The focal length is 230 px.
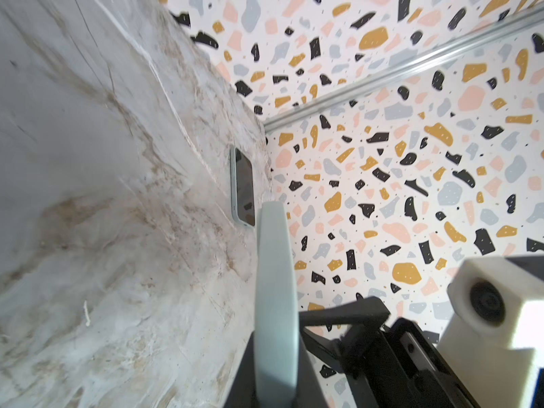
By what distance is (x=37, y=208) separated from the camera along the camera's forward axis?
0.542 feet

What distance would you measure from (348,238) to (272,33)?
50.0 cm

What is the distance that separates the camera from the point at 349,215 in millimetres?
656

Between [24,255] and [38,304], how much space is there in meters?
0.032

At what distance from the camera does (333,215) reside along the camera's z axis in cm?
67.0

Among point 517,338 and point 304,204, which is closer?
point 517,338

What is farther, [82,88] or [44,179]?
[82,88]

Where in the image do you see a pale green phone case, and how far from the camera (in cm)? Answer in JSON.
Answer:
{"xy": [275, 282], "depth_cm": 6.7}

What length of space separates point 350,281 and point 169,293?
516mm

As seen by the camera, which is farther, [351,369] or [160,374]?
[160,374]

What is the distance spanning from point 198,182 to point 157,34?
204 mm

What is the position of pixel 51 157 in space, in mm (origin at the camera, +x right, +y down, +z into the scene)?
(-172, -34, 181)

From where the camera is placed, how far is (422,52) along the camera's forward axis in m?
0.607

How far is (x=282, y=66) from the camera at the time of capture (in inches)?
22.42

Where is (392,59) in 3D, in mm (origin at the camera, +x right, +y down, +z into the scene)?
(313, -348, 611)

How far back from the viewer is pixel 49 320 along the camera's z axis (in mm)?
155

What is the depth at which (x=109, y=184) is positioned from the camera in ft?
0.717

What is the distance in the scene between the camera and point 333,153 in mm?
694
